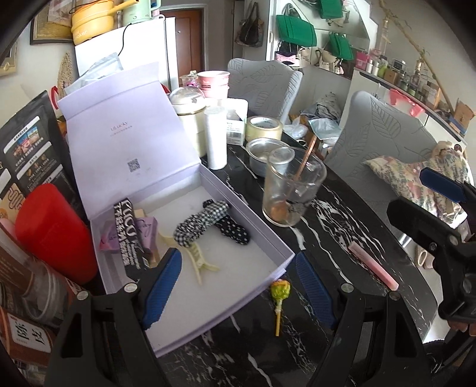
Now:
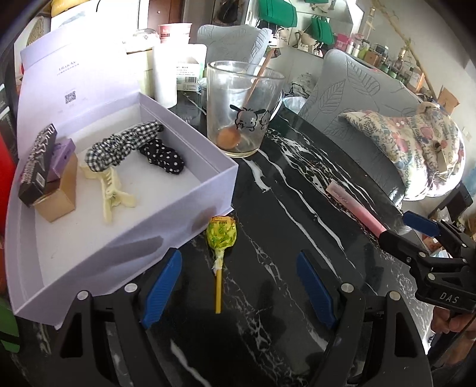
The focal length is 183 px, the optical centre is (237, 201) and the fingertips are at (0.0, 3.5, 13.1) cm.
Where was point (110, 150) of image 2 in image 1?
[195, 230]
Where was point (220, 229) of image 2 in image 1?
[281, 289]
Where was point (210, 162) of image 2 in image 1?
[273, 244]
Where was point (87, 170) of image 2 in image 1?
[171, 241]
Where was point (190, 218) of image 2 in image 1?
[264, 285]
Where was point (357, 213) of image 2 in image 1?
[369, 264]
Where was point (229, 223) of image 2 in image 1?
[286, 285]
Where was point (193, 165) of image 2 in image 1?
[258, 240]
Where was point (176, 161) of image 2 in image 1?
[246, 237]
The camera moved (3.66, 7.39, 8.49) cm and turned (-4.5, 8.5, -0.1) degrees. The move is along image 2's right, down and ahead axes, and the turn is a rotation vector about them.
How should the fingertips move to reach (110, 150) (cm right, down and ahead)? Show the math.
Same point in image 1: (195, 230)
Lens distortion: too large to triangulate
Depth by eye ≈ 15.0 cm
Right of the camera ≈ -13.0 cm
Down from the camera ≈ -5.3 cm
From the fingertips = (right, down, depth) − fingertips = (-13.0, -5.3, 15.0) − (0.0, 3.5, 13.1) = (-13.0, -8.8, 1.9) cm
Between the fingers? no
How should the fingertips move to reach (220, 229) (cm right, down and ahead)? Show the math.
Same point in image 1: (281, 289)
Lens distortion: too large to triangulate
Depth by eye ≈ 13.8 cm
Right of the camera = (x − centre x) × depth ÷ focal length = (220 − 237) × 13.8 ÷ 183 = -1.3 cm
Down from the camera = (y − centre y) × depth ÷ focal length = (229 − 201) × 13.8 ÷ 183 = 2.1 cm
From the fingertips = (right, down, depth) − fingertips = (-1.3, 2.1, 13.8) − (0.0, 3.5, 13.1) = (-1.3, -1.4, 0.7) cm
Between the fingers? maybe
